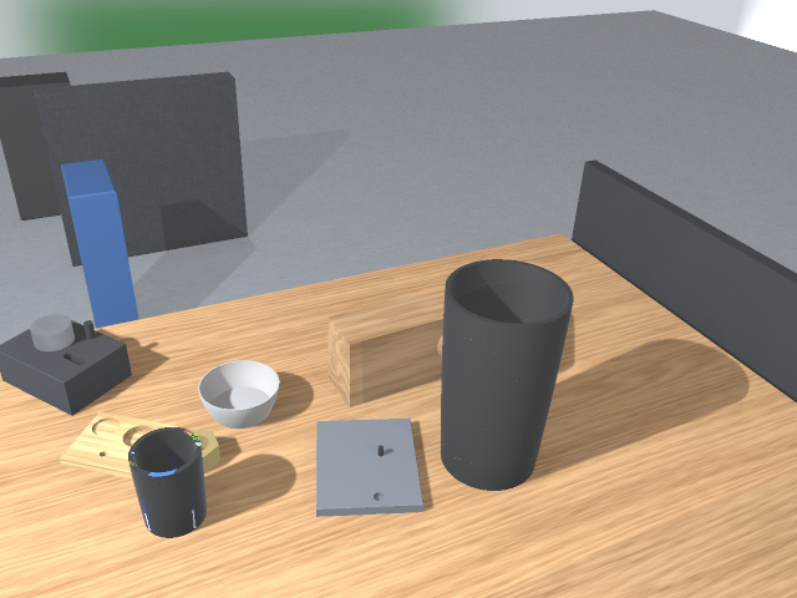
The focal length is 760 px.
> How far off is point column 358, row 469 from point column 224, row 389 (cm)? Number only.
18.9
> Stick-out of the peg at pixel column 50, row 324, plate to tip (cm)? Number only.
2.1
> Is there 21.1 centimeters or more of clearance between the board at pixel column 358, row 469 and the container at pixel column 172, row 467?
Nope.
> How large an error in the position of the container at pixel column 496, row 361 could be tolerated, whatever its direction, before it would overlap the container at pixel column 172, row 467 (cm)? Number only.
21.9
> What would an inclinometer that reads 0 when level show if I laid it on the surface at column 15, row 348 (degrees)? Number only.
0
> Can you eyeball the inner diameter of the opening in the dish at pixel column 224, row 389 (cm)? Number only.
8.0
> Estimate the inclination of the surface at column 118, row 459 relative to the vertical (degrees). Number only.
90
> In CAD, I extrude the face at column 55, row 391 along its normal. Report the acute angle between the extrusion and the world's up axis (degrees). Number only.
90
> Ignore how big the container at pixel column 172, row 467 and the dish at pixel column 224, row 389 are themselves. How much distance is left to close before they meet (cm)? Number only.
7.8
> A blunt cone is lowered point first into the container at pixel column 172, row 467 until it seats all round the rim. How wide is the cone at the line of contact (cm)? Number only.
5.1
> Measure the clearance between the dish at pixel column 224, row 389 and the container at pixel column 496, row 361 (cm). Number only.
17.1
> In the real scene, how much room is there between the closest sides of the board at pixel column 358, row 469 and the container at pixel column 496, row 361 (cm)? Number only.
2.5
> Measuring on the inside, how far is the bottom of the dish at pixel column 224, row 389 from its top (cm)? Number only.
2.9
